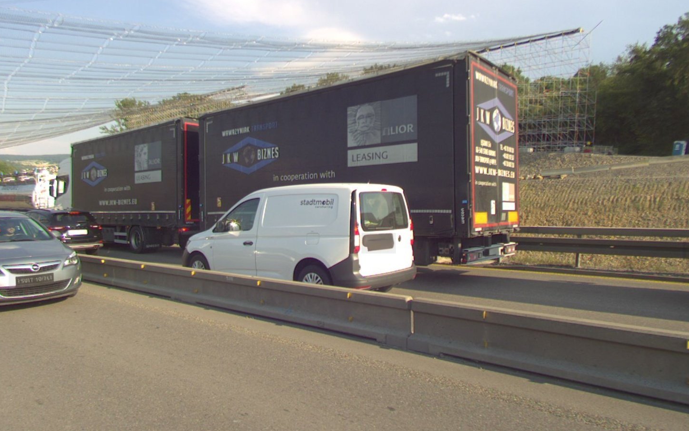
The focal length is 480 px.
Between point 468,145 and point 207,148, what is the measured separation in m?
7.25

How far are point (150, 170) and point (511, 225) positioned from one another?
1054 cm

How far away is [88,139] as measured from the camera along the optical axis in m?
17.1

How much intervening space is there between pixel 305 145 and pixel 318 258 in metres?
4.36

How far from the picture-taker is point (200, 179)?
12910 mm

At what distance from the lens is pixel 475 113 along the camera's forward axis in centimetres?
829

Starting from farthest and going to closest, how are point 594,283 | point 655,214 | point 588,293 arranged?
point 655,214
point 594,283
point 588,293

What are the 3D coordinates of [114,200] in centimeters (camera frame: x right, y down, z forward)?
(-780, -51, 1574)

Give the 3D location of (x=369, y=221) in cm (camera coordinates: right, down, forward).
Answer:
(31, 7, 621)

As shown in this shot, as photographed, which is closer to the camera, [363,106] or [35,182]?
[363,106]

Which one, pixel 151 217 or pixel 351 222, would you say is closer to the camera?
pixel 351 222

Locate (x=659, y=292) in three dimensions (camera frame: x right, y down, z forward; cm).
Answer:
(499, 117, 796)

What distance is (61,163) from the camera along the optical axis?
19.1m

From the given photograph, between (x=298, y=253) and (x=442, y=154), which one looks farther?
(x=442, y=154)

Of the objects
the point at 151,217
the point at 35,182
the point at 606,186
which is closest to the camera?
the point at 151,217

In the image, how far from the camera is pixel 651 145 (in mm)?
80507

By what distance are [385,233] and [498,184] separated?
3.77 metres

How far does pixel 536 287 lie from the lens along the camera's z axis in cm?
852

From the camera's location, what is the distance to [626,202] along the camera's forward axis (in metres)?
57.9

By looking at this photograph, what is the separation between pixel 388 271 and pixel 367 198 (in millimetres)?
965

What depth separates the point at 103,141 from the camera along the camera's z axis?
16551 millimetres

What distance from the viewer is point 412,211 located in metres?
7.32

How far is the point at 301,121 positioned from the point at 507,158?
439 centimetres
